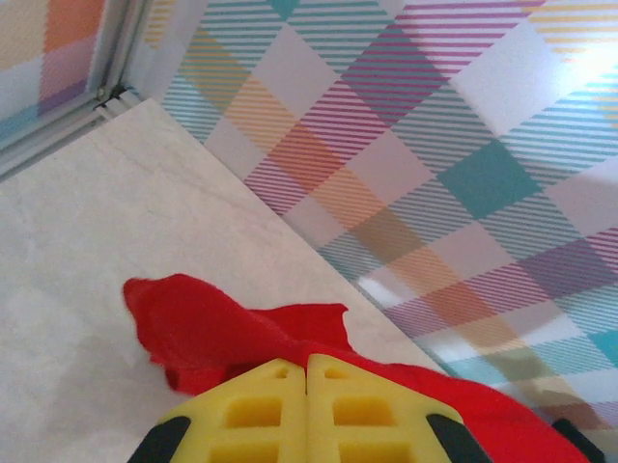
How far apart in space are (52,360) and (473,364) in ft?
2.210

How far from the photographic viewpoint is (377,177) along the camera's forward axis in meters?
0.523

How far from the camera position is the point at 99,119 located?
54.2 cm

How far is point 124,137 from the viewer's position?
0.533 meters

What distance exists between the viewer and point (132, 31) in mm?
502

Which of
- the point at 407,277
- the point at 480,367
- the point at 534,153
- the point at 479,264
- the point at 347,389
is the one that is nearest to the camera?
the point at 347,389

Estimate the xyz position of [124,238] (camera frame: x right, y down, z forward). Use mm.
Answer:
(-227, 8, 478)

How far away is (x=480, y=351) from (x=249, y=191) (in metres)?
0.499

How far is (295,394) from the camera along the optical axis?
0.070 meters

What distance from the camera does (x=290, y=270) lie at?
2.007ft

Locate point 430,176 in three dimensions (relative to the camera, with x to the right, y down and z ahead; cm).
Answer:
(16.4, -7.4, 49.1)

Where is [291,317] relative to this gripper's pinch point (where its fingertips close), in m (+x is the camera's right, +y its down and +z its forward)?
(-0.019, 0.092, 0.475)

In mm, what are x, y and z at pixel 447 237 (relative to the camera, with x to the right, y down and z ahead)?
(207, 7, 544)

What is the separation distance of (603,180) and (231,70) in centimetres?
46.3

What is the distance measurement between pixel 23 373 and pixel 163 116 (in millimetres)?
392

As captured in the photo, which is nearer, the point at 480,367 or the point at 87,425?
the point at 87,425

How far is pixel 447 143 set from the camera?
45.3cm

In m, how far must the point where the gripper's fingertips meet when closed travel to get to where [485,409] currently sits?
0.220

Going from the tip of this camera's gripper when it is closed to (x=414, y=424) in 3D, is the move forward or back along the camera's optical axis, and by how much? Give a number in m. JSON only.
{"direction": "back", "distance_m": 0.032}

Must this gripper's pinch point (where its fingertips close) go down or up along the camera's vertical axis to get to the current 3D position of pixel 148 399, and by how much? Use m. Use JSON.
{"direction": "down", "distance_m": 0.153}

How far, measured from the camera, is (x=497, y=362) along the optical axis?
2.237 feet

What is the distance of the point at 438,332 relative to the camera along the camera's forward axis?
69.0 centimetres

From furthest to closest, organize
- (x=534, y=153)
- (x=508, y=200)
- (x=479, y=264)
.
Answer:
(x=479, y=264) > (x=508, y=200) > (x=534, y=153)

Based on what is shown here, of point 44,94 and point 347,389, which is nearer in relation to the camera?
point 347,389

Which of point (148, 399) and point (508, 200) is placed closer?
point (148, 399)

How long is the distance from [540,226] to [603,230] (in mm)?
64

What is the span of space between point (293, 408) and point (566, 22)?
42.1 cm
